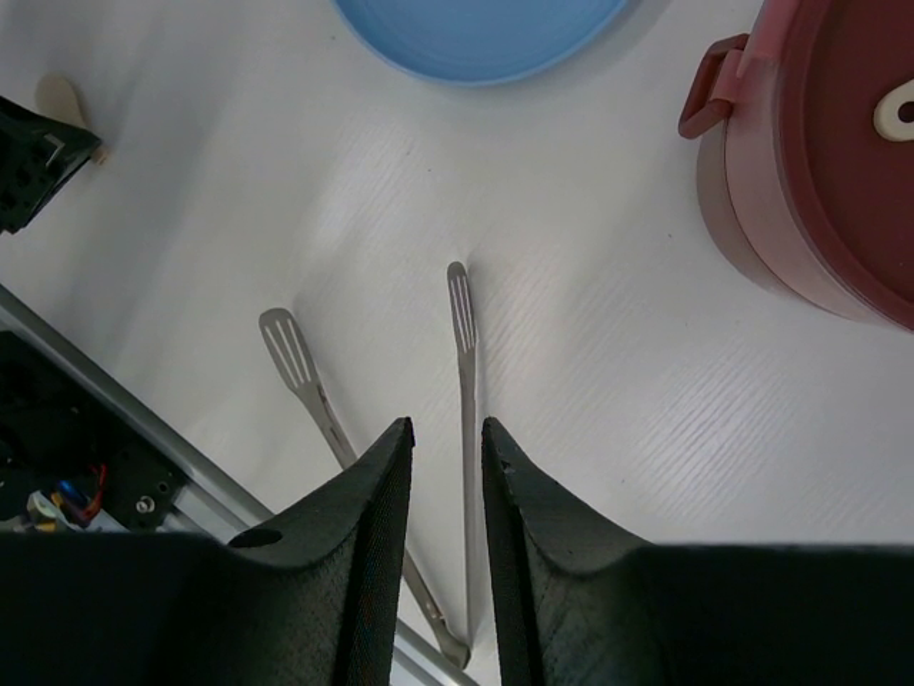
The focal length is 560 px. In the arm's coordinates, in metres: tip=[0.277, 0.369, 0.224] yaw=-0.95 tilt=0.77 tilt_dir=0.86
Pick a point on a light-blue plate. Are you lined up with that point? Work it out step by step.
Light-blue plate: at (452, 42)
Going straight down, the gripper lands at: (523, 339)
Gap right in the picture: about -0.044 m
Gap up in the picture: about 0.175 m
Picture right, in the arm's axes = (cos(yaw), sin(yaw)) = (cos(-0.95), sin(-0.95)) = (0.582, -0.813)
Picture up, in the arm's axes = (-sin(yaw), cos(yaw)) = (0.813, 0.582)
Move = gap right * picture right + gap up * picture up = -0.044 * (0.582, -0.813) + 0.175 * (0.813, 0.582) = (0.117, 0.138) m
Target = tip + move = (0.277, 0.369) + (0.117, 0.138) = (0.394, 0.507) m
Distance to move = sqrt(0.117^2 + 0.138^2) = 0.181 m
Lined up (within 0.02 m)? 0.181 >= 0.02, so no
